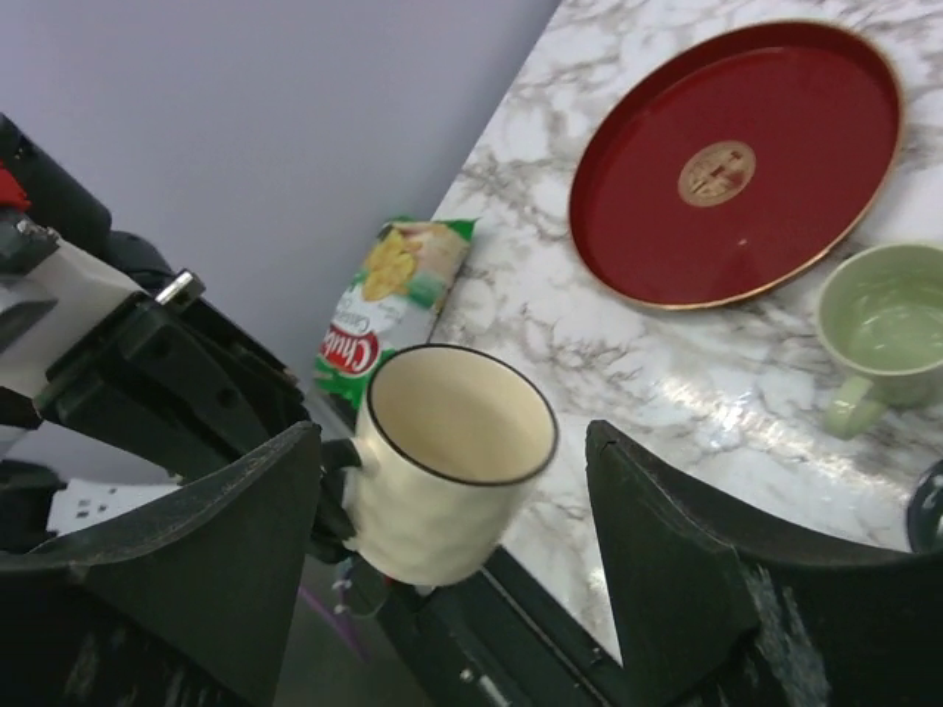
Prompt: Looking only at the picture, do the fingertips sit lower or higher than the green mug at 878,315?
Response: lower

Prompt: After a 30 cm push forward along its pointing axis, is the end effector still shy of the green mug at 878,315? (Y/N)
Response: N

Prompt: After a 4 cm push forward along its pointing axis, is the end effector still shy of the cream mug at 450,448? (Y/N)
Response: Y

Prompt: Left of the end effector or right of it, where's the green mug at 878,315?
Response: right

